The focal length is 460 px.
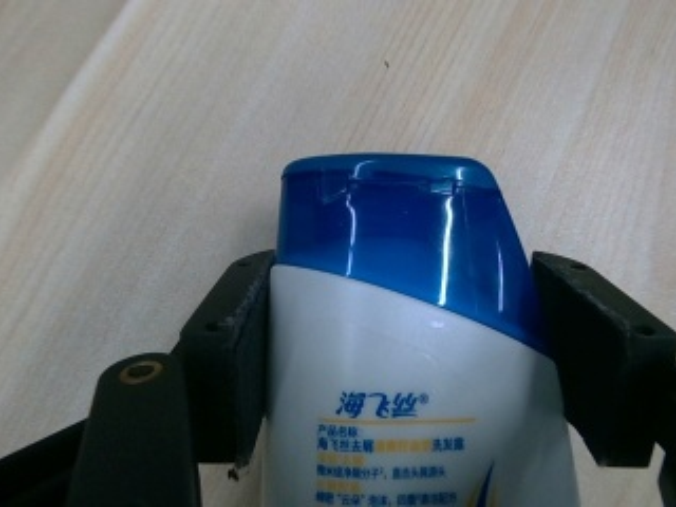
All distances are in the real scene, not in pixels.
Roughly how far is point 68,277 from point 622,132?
0.148 metres

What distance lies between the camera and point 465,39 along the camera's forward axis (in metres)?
0.124

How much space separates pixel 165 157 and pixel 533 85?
0.100 meters

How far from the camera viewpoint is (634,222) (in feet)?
0.380

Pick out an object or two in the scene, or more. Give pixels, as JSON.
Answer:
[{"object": "shampoo bottle", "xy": [415, 349]}]

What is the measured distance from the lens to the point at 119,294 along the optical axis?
0.377 ft

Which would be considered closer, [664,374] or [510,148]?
[664,374]

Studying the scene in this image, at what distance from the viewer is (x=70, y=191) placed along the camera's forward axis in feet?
0.390

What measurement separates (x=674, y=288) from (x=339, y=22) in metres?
0.114

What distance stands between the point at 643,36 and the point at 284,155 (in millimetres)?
106

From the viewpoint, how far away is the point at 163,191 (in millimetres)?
119

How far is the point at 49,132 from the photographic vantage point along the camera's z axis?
0.397ft

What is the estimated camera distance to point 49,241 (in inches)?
4.60

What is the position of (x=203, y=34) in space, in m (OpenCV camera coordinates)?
(-0.036, -0.059, 0.125)

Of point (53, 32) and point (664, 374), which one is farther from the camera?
point (53, 32)

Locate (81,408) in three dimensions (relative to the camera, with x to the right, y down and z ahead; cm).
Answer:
(-6.0, 3.7, 11.1)

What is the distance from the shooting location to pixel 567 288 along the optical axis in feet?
0.263
